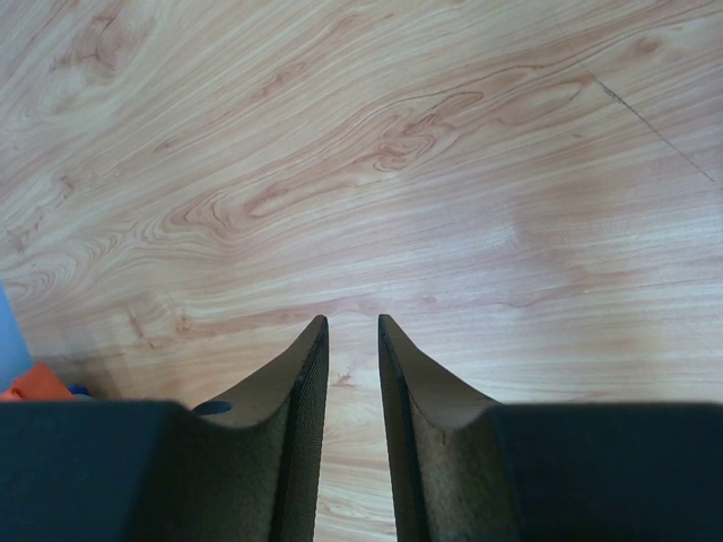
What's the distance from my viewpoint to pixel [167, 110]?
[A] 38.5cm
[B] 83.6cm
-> [A]
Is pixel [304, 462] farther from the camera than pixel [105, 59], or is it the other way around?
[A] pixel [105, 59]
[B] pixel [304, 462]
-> [A]
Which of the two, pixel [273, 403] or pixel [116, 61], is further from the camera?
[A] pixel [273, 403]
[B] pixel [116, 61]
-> [B]
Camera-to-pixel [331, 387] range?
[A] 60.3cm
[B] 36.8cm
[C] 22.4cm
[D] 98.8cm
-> [B]
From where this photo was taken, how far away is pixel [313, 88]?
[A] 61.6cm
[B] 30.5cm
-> [B]
